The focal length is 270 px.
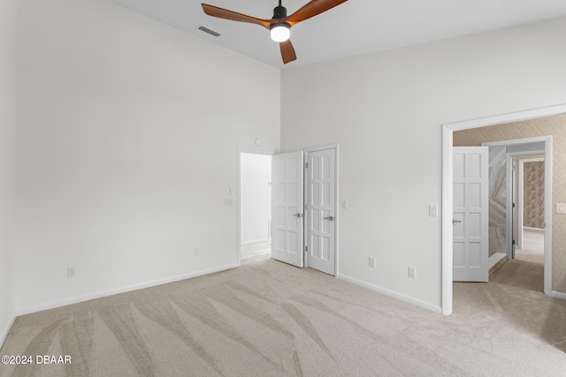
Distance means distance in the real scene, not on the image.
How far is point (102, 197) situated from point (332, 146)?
129 inches

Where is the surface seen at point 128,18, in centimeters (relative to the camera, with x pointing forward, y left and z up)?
(359, 206, 227)

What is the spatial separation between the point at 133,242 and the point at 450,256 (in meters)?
3.98

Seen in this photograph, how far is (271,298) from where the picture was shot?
3389mm

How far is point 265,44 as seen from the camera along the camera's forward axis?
420 cm

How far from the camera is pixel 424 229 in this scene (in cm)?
322

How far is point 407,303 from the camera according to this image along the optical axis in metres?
3.31

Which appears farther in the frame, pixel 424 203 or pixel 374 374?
pixel 424 203

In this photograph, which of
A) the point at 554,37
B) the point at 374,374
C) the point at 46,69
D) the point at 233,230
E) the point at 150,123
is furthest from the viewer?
the point at 233,230

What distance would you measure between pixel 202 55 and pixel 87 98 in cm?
178

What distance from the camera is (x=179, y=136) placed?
13.3ft

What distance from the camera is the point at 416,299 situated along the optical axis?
128 inches

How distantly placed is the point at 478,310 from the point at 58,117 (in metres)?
5.36

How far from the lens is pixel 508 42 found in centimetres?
262

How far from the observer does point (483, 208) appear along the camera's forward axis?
13.4 feet

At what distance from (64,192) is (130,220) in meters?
0.80

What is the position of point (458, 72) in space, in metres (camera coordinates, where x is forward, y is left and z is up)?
(2.93, -1.91, 1.26)

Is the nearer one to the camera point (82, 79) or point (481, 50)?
point (481, 50)

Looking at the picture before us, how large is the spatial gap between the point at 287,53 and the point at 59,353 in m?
3.46

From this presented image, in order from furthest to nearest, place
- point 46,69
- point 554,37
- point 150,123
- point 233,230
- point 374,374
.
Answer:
1. point 233,230
2. point 150,123
3. point 46,69
4. point 554,37
5. point 374,374

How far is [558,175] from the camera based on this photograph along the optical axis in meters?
3.51

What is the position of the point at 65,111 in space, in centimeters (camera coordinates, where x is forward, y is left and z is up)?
(319, 257, 91)

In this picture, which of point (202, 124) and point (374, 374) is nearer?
point (374, 374)
